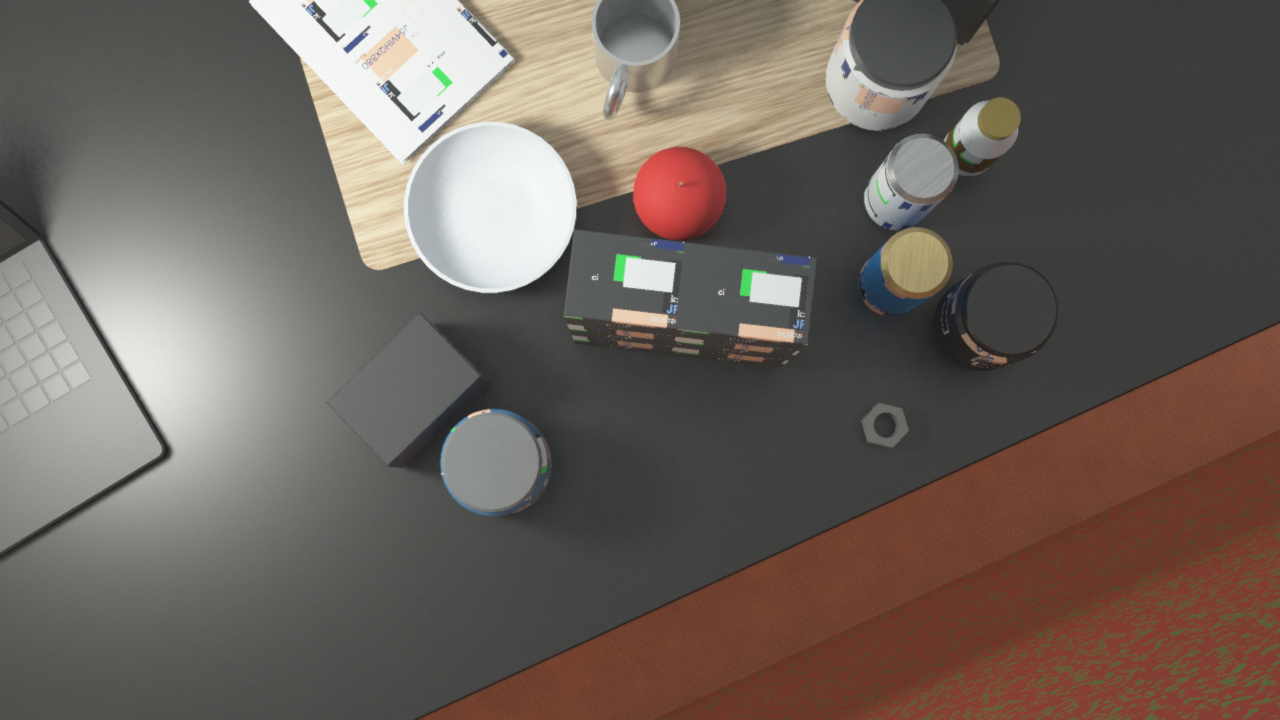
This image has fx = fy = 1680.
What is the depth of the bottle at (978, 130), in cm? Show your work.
Physical size ~ 4.1 cm
Edge pixels: (964, 115), (1001, 154)
Apparent size = sqrt((1001 - 964)**2 + (154 - 115)**2) = 54 px
Depth = focal length * physical size / apparent size = 1680 * 4.1 / 54 = 127.6 cm
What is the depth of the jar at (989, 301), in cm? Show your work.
Physical size ~ 7.4 cm
Edge pixels: (978, 269), (1012, 363)
Apparent size = sqrt((1012 - 978)**2 + (363 - 269)**2) = 100 px
Depth = focal length * physical size / apparent size = 1680 * 7.4 / 100 = 124.3 cm
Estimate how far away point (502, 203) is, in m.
1.368
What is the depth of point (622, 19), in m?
1.380
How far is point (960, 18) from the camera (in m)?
1.323
